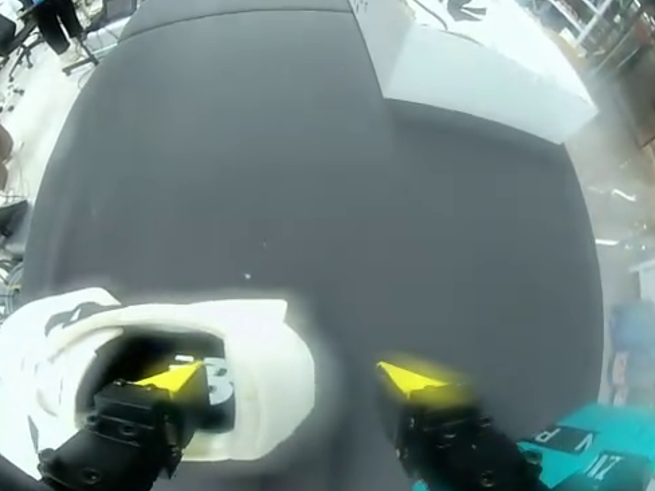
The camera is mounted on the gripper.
1. So is the spot at (149, 195) further from the camera than 9 cm, would you say?
yep
2. which is deeper the spot at (299, 118) or the spot at (125, 405)
Measured from the camera, the farther of the spot at (299, 118) and the spot at (125, 405) is the spot at (299, 118).
3. Find which of the spot at (259, 152) and the spot at (168, 275) lies farther from the camera.
Between the spot at (259, 152) and the spot at (168, 275), the more distant from the lens is the spot at (259, 152).
4. What is the distance between the spot at (116, 70) and the spot at (299, 118), measured point to point?
Taking depth into account, the spot at (116, 70) and the spot at (299, 118) are 28.1 cm apart.
5. Depth check: which is nearer the camera, the spot at (446, 401) or the spot at (116, 70)?
Of the spot at (446, 401) and the spot at (116, 70), the camera is closer to the spot at (446, 401).
6. Tell me how far it is between the spot at (168, 275) and the spot at (149, 195).
The segment joining the spot at (168, 275) and the spot at (149, 195) has a length of 7.5 cm.
